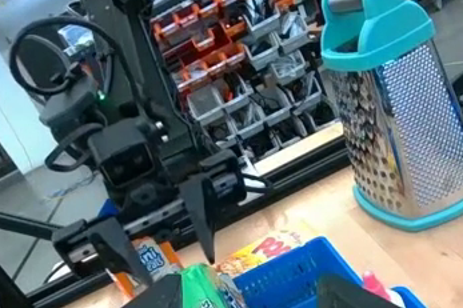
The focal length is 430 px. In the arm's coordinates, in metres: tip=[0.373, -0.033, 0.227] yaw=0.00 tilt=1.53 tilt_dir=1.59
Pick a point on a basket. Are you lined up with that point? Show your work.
Basket: pixel (279, 286)
Going straight down, the gripper lands: below the picture
Gap right in the picture ≈ -0.022 m
Gap up in the picture ≈ 0.276 m
Picture right, in the arm's axes = (cos(yaw), sin(yaw)) = (cos(0.00), sin(0.00)) = (1.000, 0.000)
Picture up, in the arm's axes = (-sin(yaw), cos(yaw)) = (0.000, 1.000)
Move = gap right × picture right + gap up × picture up = -0.022 × (1.000, 0.000) + 0.276 × (0.000, 1.000) = (-0.022, 0.276) m
Target = tip + move = (0.373, -0.033) + (-0.022, 0.276) = (0.351, 0.243) m
Distance to move = √((-0.022)² + 0.276²) = 0.277 m
Lined up (within 0.02 m)? 0.277 ≥ 0.02, so no
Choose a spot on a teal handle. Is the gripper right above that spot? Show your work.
Teal handle: pixel (392, 27)
Going straight down, the gripper lands: below the picture
Gap right in the picture ≈ 0.168 m
Gap up in the picture ≈ 0.319 m
Picture right, in the arm's axes = (cos(yaw), sin(yaw)) = (cos(0.00), sin(0.00)) = (1.000, 0.000)
Picture up, in the arm's axes = (-sin(yaw), cos(yaw)) = (0.000, 1.000)
Move = gap right × picture right + gap up × picture up = 0.168 × (1.000, 0.000) + 0.319 × (0.000, 1.000) = (0.168, 0.319) m
Target = tip + move = (0.373, -0.033) + (0.168, 0.319) = (0.541, 0.286) m
Distance to move = √(0.168² + 0.319²) = 0.361 m
Lined up (within 0.02 m)? 0.361 ≥ 0.02, so no
